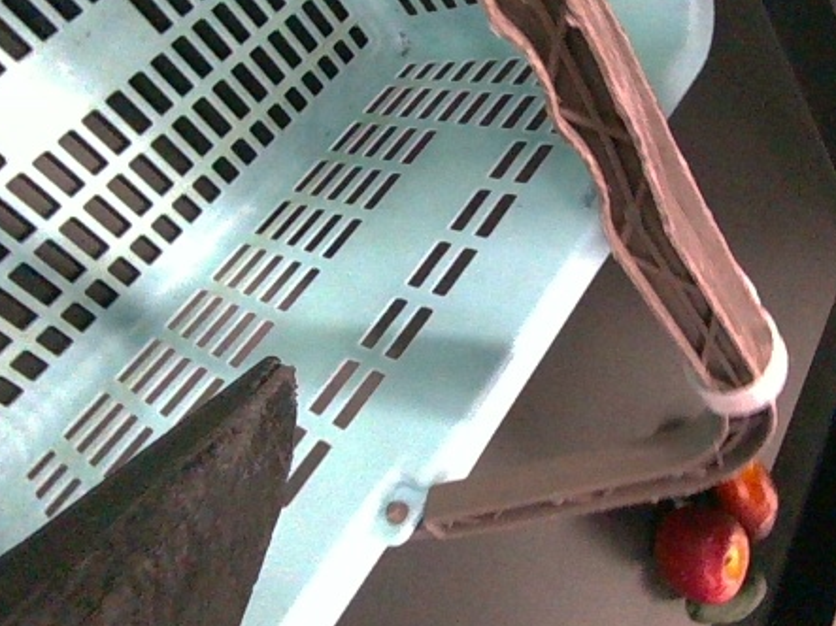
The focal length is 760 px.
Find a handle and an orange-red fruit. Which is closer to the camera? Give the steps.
Handle: pixel (587, 123), depth: about 13.1 cm
Orange-red fruit: pixel (752, 494), depth: about 70.6 cm
Compare the depths: 13.1 < 70.6
Answer: handle
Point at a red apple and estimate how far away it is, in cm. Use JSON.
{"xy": [701, 551], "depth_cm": 66.9}
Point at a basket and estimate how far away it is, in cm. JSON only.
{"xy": [212, 46], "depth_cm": 38.1}
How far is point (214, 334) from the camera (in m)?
0.332
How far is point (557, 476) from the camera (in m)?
0.205
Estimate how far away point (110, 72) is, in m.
0.349
